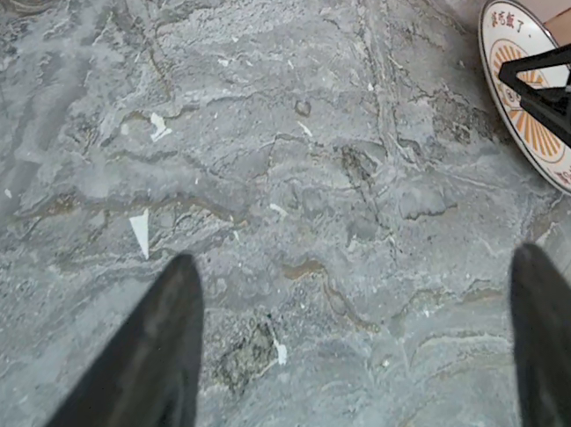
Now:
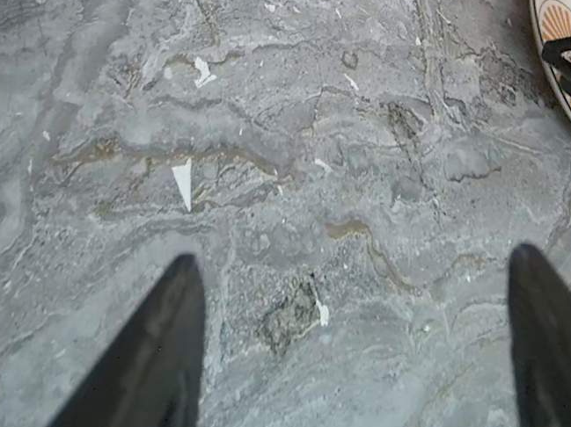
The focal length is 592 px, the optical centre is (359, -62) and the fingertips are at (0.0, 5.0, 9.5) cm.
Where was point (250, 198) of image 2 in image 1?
[206, 243]
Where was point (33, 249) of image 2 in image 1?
out of view
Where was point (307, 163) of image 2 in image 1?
[262, 208]
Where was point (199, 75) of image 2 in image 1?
[155, 130]
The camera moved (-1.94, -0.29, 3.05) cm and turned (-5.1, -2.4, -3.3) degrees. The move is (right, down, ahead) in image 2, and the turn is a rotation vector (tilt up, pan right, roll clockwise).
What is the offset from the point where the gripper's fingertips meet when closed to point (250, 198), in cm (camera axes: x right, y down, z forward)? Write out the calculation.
Same point in image 1: (206, 243)
Lens distortion: small, but non-square pixels can throw off triangulation
Depth by eye ≈ 27.7 cm
Right of the camera ≈ -5.1 cm
Down from the camera ≈ 11.4 cm
From the fingertips = (right, down, depth) − fingertips = (-5.1, 11.4, 27.7) − (0.0, 5.0, 9.5) = (-5.1, 6.4, 18.2) cm
Between the fingers? no
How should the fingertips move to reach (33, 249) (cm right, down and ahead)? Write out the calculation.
Same point in image 1: out of view, so can't triangulate
Depth by eye ≈ 21.2 cm
Right of the camera ≈ -11.6 cm
Down from the camera ≈ 10.4 cm
From the fingertips = (right, down, depth) − fingertips = (-11.6, 10.4, 21.2) − (0.0, 5.0, 9.5) = (-11.6, 5.4, 11.7) cm
Between the fingers? no
